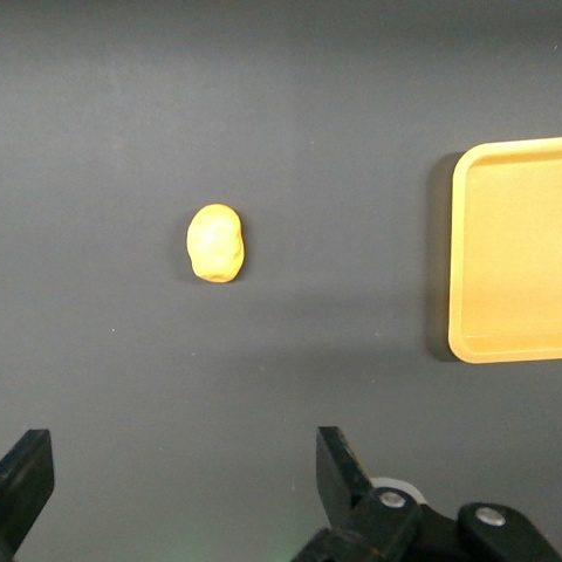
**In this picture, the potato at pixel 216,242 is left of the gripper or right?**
It's right for the potato at pixel 216,242.

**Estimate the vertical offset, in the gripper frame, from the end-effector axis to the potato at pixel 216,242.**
It's 8.0 cm up.

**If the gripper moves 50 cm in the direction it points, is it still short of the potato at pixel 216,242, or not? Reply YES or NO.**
NO.

